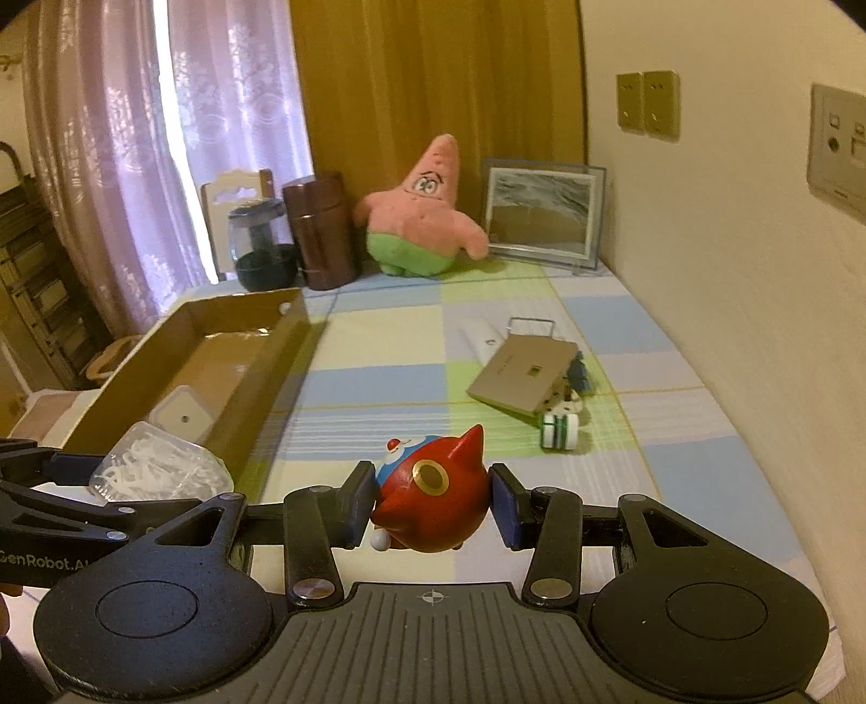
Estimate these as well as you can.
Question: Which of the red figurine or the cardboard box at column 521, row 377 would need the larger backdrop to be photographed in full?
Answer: The cardboard box

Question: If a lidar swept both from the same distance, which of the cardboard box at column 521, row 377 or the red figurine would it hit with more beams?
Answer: The cardboard box

